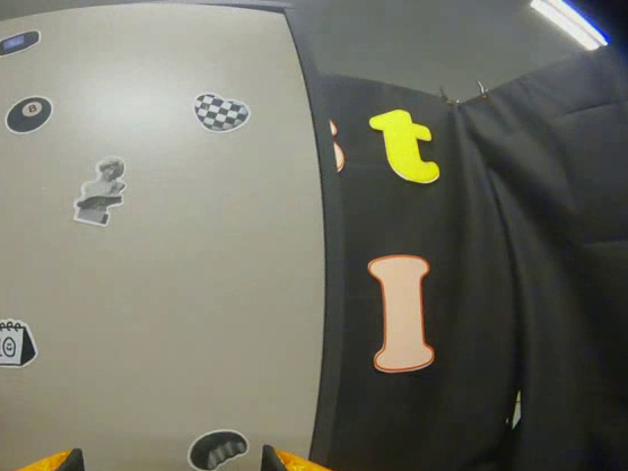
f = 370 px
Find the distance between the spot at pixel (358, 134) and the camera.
Roughly 105.0 cm from the viewpoint.
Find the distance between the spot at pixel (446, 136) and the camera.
Roughly 111.4 cm from the viewpoint.
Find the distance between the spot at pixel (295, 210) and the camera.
Roughly 29.6 cm from the viewpoint.
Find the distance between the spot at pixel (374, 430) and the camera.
Roughly 72.1 cm from the viewpoint.
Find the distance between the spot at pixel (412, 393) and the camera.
Roughly 76.9 cm from the viewpoint.
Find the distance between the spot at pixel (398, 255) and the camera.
Roughly 90.4 cm from the viewpoint.
